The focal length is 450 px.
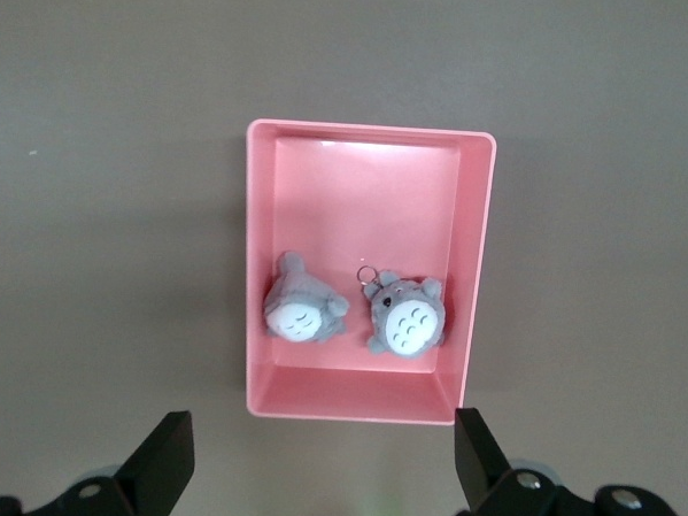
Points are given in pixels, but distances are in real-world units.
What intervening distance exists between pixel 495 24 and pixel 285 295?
382mm

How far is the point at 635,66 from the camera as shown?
1.615ft

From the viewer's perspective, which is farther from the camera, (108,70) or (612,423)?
(612,423)

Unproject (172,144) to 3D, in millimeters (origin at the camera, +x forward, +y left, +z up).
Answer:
(524, 201, 134)

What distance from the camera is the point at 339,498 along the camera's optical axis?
2.116 feet

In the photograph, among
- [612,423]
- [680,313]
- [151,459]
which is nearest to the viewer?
[151,459]

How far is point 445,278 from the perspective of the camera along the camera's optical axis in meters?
0.56

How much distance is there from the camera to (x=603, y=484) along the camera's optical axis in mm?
632

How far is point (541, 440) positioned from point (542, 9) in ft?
1.81

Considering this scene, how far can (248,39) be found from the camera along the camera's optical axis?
1.621 ft

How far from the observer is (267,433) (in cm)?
62.0

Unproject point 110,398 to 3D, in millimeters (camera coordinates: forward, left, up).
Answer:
(610, 318, -191)

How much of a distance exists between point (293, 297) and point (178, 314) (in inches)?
7.10

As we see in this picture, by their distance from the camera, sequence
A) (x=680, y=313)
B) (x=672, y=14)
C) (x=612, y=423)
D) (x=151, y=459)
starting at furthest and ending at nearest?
1. (x=612, y=423)
2. (x=680, y=313)
3. (x=672, y=14)
4. (x=151, y=459)

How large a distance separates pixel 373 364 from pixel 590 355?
0.950ft

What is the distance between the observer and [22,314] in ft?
1.91

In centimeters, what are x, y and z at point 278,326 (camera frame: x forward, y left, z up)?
(50.7, 7.4, -7.8)

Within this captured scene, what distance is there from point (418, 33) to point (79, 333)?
1.845 feet

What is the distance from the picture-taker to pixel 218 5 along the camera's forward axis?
486 mm

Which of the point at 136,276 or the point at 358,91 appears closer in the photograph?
the point at 358,91

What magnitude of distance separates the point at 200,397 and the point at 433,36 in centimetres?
54.0

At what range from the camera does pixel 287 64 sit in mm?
500
